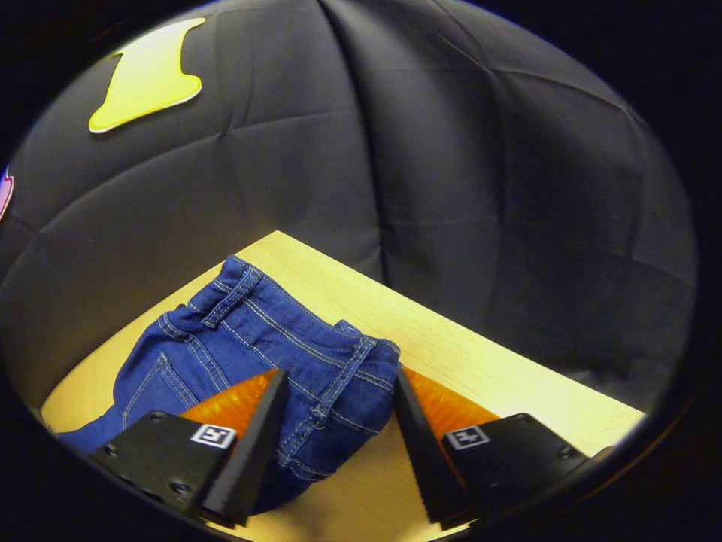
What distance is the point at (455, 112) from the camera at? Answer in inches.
It's 12.8 in away.
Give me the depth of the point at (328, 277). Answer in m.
Maybe 0.288 m.
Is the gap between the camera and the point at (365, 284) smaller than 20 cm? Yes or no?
No
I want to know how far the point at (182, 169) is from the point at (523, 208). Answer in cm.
Looks like 59.6 cm.
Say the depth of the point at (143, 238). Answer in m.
Somewhere near 0.222 m.
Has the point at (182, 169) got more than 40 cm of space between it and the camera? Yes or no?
No
